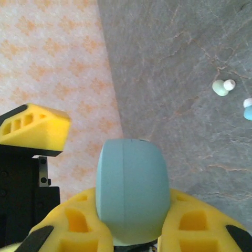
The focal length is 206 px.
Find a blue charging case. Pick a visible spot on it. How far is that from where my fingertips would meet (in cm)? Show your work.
Where the fingertips would meet: pixel (138, 201), depth ≈ 9.3 cm
Blue charging case: pixel (132, 178), depth ≈ 7.3 cm
Ahead = object depth − fingertip depth = 7.3 − 9.3 = -2.0 cm
Right of the fingertips ≈ -0.3 cm
Down from the fingertips ≈ -1.6 cm
Distance = √(ahead² + right² + down²) = √((-2.0)² + (-0.3)² + (-1.6)²) = 2.6 cm
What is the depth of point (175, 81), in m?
0.34
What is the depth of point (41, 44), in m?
0.65
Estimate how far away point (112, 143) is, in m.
0.08
